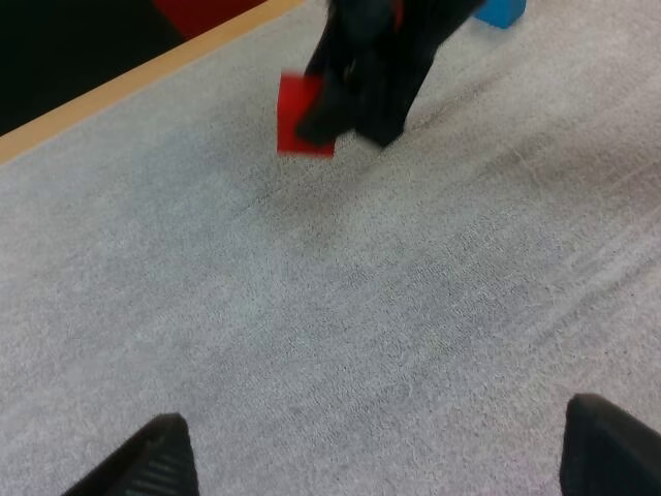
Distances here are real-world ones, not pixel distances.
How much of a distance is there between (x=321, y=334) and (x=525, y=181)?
215 mm

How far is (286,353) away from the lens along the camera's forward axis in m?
0.45

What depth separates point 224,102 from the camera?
59.9 centimetres

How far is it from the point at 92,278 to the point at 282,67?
27.5cm

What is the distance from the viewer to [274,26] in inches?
25.93

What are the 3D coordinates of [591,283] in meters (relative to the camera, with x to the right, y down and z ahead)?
(0.182, 0.018, 0.465)

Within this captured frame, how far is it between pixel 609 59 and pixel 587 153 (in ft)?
0.42

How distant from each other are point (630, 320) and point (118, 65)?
62.2 cm

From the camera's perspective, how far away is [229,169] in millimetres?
551

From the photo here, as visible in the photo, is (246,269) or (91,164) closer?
(246,269)

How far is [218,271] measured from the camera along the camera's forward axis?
19.39 inches

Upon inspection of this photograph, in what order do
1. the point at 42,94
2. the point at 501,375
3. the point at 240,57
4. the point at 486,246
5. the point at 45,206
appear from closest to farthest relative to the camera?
the point at 501,375 → the point at 486,246 → the point at 45,206 → the point at 240,57 → the point at 42,94

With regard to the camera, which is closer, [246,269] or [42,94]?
[246,269]

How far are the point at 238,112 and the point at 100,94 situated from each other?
0.14 meters

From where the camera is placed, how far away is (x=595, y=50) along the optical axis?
0.61 metres

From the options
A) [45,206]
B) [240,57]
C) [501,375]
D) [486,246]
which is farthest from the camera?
[240,57]

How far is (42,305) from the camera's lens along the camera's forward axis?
19.09 inches

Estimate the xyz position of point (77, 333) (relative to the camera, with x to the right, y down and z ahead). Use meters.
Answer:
(-0.197, 0.055, 0.469)

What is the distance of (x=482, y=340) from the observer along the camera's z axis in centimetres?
44.4

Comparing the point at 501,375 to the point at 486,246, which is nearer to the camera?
the point at 501,375

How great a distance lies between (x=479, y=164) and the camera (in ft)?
1.76

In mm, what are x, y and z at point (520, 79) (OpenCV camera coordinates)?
(165, -168, 591)

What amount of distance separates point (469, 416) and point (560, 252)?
0.15 m
